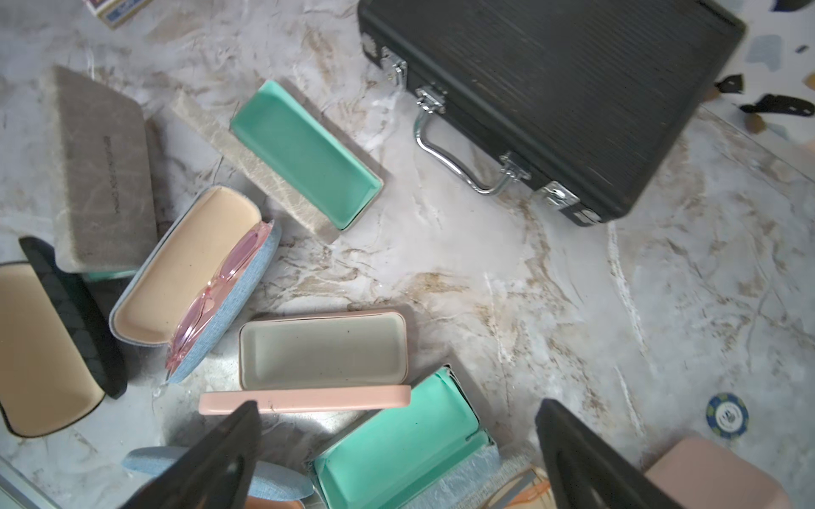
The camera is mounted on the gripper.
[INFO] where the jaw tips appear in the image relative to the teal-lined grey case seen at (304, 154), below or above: below
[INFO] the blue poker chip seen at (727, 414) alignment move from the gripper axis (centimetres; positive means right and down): [32.7, 17.7]
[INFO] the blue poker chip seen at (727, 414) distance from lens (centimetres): 28.9
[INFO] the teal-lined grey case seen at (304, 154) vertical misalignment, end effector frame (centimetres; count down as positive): -4.0
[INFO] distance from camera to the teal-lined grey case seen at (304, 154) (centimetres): 30.4
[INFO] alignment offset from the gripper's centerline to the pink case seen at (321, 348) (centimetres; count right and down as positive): [-8.4, 12.5]
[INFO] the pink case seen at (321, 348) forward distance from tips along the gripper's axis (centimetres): 15.9
